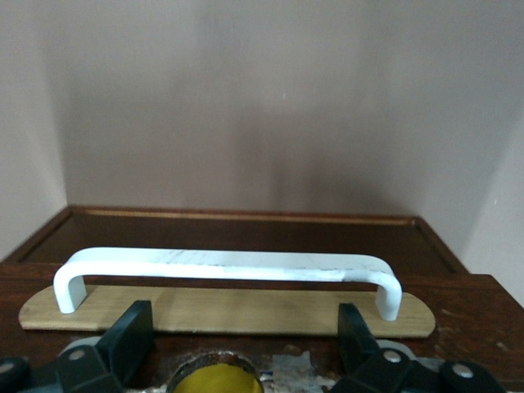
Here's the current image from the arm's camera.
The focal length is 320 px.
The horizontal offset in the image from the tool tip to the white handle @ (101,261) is 0.06 m to the left.
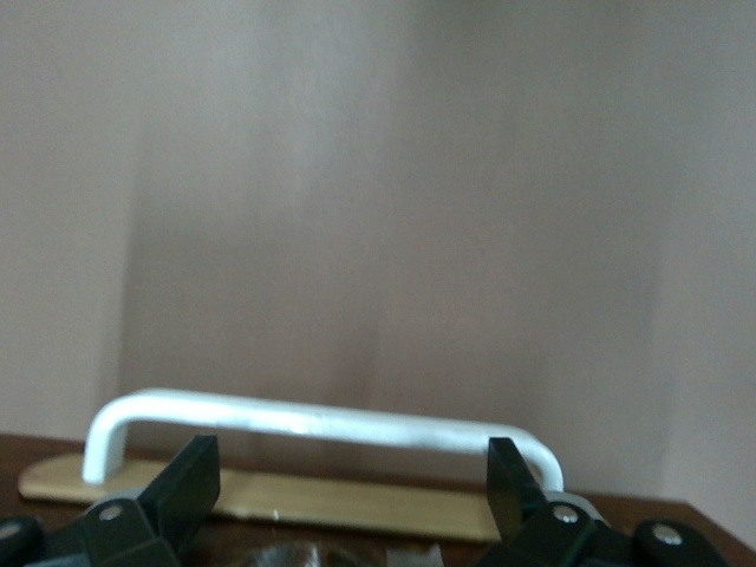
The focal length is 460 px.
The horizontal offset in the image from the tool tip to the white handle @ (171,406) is 0.07 m to the left.
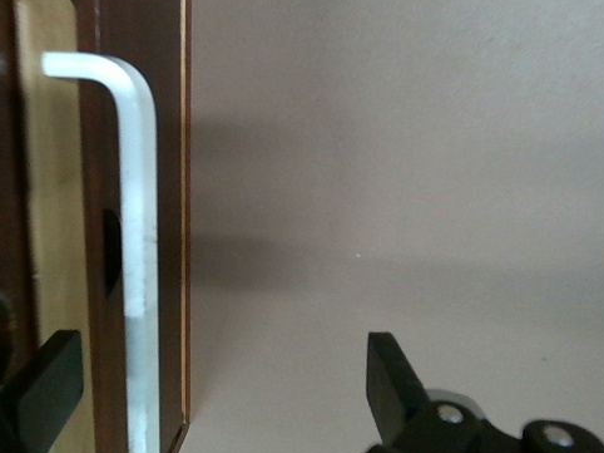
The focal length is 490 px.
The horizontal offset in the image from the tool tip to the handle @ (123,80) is 0.03 m to the left.
